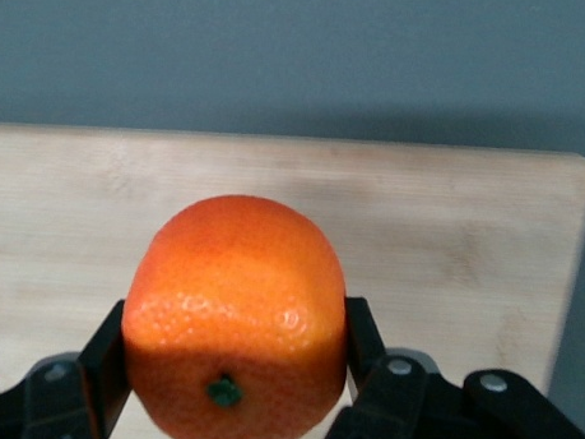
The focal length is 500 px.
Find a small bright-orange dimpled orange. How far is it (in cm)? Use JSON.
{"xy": [235, 322], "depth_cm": 11.8}
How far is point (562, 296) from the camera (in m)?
0.26
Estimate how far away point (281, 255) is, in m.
0.13
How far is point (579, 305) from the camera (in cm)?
27.4
